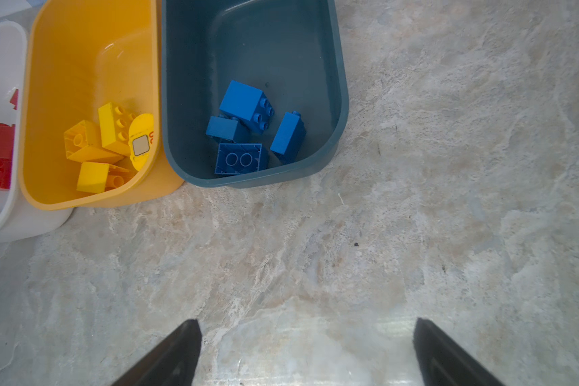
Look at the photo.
Query: in my own camera frame should I move up or down so I'm pointing straight at the yellow cube at pixel x=82, y=138
Result: up
Query: Looking down the gripper's axis, how far ahead of the tips is the yellow cube at pixel x=82, y=138?
Result: 19.3 cm
Query: If the end effector should aim straight at the blue brick at pixel x=246, y=104, what in-plane move is needed?
Result: 5.8 cm to the left / 6.7 cm up
Query: The yellow cube at pixel x=82, y=138 is on the left or the right of the end effector?
Result: left
Query: How far in front of the tool tip does the blue brick at pixel x=246, y=104 sit along the tool axis, ignoring sideways offset?
Result: 18.3 cm
